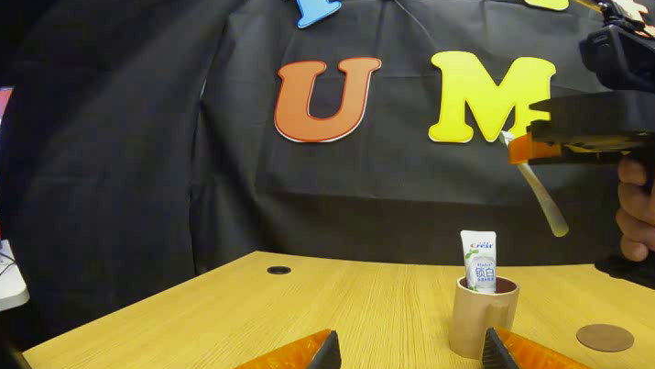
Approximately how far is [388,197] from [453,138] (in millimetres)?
233

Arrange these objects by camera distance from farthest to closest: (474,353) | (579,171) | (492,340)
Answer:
1. (579,171)
2. (474,353)
3. (492,340)

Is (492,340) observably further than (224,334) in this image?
No

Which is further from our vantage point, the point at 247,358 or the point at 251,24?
the point at 251,24

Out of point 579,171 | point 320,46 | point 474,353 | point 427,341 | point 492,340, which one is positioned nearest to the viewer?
point 492,340

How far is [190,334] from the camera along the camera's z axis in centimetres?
29.4

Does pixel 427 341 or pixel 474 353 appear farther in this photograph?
pixel 427 341

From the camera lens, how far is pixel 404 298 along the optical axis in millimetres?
438

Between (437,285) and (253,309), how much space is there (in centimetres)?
34.1

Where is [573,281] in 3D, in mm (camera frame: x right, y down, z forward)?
(503, 227, 420)

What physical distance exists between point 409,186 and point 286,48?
62.2cm

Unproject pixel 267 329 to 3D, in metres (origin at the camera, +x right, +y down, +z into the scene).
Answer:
(-0.090, 0.202, 0.330)

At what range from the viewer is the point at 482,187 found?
24.71 inches

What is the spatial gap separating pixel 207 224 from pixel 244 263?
0.262 meters

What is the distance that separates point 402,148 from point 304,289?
1.454 ft

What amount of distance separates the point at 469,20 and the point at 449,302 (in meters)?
0.857

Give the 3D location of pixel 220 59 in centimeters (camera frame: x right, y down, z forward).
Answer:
(-38.9, -46.7, 85.4)

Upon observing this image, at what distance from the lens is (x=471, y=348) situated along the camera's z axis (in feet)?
0.789

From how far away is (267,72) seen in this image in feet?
2.731

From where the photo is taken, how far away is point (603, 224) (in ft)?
1.672

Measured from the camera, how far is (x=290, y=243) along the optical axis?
2.531 ft

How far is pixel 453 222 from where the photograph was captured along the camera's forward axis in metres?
0.648

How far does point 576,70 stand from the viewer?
1.788 feet
